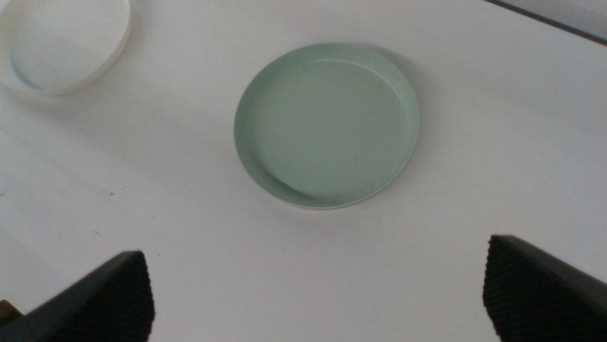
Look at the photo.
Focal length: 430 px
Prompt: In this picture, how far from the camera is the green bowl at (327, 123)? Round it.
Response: About 0.44 m.

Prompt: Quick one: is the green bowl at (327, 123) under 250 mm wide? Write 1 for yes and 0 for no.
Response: 1

